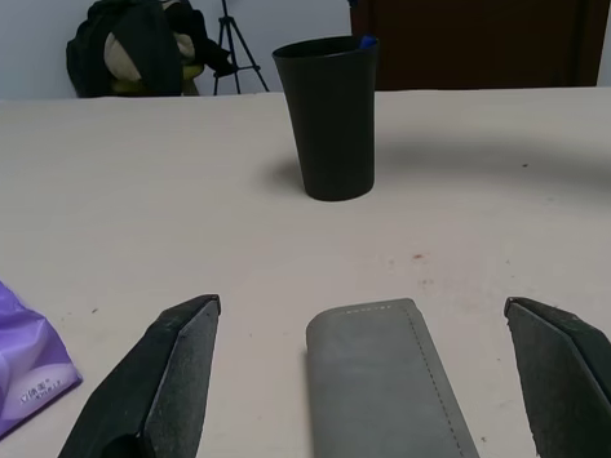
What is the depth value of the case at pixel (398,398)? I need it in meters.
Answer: 0.192 m
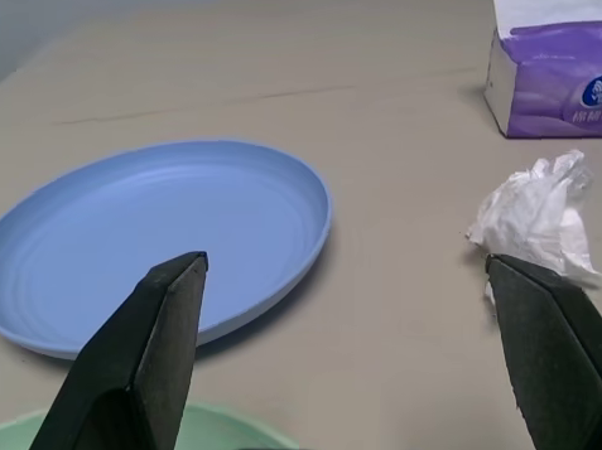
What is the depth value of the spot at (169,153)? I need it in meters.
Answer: 0.346 m
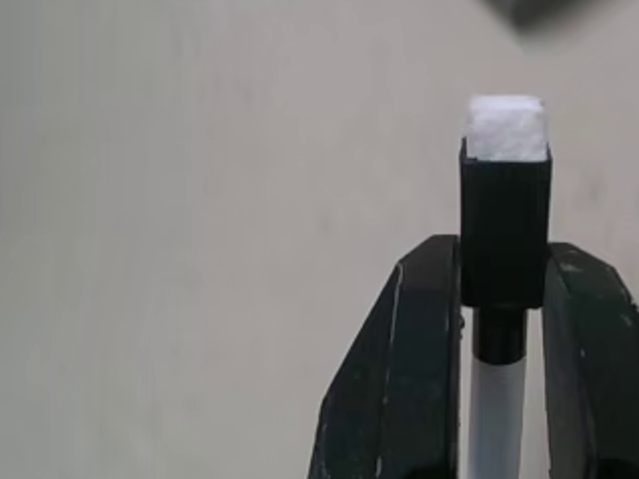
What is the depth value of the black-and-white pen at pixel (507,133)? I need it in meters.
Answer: 0.113 m
